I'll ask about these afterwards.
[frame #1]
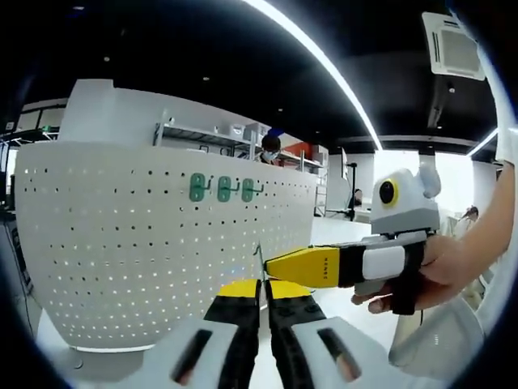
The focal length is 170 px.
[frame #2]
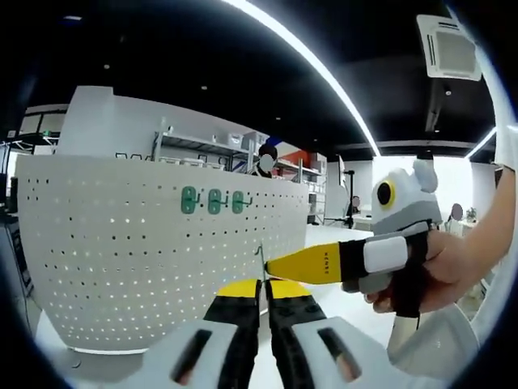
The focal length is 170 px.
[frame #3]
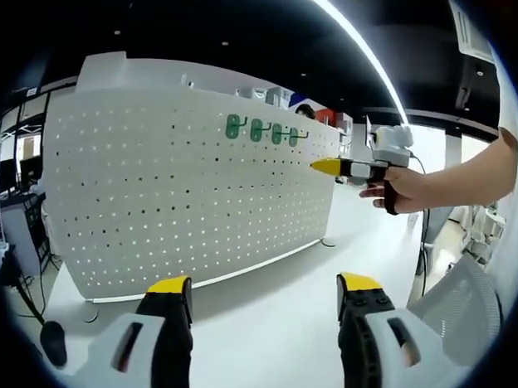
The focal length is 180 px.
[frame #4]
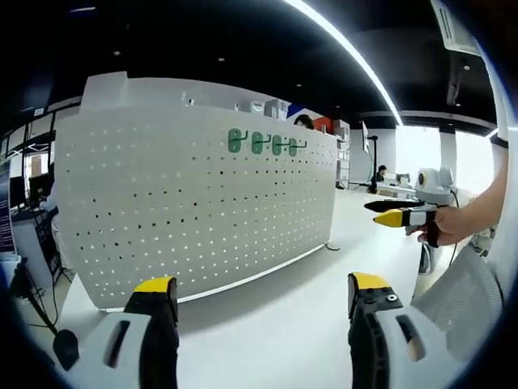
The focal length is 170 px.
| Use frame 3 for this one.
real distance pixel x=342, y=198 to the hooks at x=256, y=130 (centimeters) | 111.8 |
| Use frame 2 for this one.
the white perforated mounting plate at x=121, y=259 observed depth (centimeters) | 18.5 |
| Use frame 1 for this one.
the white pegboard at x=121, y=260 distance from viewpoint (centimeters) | 17.4 |
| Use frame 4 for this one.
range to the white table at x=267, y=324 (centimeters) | 25.2 |
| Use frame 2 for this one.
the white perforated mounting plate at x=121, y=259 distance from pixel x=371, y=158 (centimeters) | 614.2 |
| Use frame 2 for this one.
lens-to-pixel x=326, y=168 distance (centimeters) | 502.1 |
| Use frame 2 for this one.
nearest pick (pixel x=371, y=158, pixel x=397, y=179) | pixel x=397, y=179 |
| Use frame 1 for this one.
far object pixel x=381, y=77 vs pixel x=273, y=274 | pixel x=381, y=77 |
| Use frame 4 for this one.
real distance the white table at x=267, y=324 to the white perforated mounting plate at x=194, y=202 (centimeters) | 25.8 |
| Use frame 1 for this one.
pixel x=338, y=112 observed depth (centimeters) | 319.5 |
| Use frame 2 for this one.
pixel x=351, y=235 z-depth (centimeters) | 143.7 |
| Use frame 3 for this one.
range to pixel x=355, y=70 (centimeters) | 232.5 |
